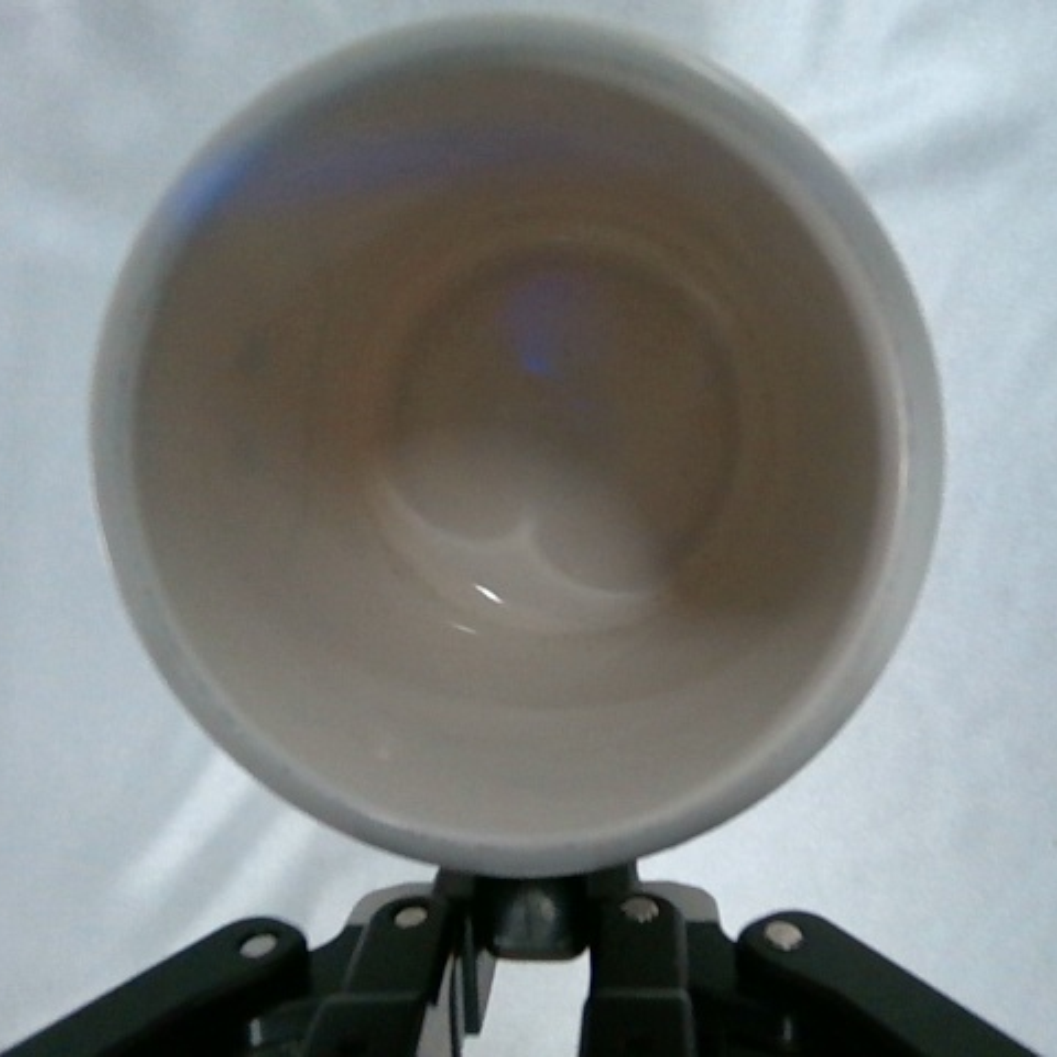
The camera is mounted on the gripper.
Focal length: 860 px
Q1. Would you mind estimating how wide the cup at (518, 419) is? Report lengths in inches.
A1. 4.0 in

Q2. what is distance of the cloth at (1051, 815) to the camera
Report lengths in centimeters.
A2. 29.5 cm

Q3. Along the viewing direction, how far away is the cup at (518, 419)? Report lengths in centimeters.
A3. 17.3 cm

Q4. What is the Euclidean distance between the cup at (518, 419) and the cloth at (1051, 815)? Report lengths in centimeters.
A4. 24.5 cm

